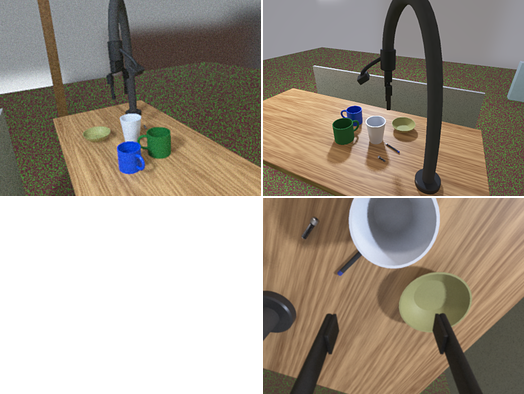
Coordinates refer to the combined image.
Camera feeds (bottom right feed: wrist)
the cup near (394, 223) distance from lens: 28 centimeters
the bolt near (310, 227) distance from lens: 27 centimeters
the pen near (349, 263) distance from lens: 30 centimeters
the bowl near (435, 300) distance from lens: 34 centimeters
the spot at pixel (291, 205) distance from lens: 26 centimeters
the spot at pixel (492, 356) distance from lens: 63 centimeters
